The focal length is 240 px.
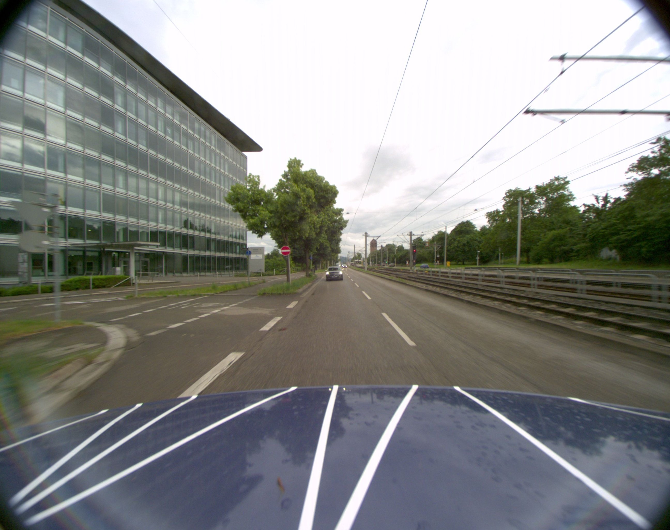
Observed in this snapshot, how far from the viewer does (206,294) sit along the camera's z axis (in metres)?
14.6

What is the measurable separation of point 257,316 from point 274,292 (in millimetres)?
5605

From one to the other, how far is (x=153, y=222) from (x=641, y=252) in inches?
2172

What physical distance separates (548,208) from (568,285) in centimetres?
4254

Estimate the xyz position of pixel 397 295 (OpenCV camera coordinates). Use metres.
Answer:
(2.73, 1.26, 10.52)

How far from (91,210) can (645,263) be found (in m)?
56.6

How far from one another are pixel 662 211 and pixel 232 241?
60.1m

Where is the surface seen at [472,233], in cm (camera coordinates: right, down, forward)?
(4390, -1111, 7607)

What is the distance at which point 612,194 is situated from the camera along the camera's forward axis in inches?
1047

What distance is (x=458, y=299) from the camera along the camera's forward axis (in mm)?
8842

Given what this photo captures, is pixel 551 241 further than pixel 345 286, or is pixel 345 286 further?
pixel 551 241

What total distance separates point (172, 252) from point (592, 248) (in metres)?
57.3

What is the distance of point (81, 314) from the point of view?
402 inches

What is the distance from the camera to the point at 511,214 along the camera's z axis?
145ft

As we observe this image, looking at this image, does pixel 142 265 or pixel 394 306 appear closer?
pixel 394 306

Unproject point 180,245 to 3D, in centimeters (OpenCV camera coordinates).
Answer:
(-2606, -371, 3944)

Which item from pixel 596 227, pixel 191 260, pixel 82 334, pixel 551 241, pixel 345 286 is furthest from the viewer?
pixel 191 260

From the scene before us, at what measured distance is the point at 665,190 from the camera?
28.3m

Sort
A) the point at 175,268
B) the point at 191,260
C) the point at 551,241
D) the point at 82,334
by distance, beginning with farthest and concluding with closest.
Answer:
the point at 191,260 → the point at 175,268 → the point at 551,241 → the point at 82,334

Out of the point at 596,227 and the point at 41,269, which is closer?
the point at 596,227

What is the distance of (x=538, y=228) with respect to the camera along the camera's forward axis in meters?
41.4

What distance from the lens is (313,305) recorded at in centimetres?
982

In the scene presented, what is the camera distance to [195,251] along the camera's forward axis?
42311mm
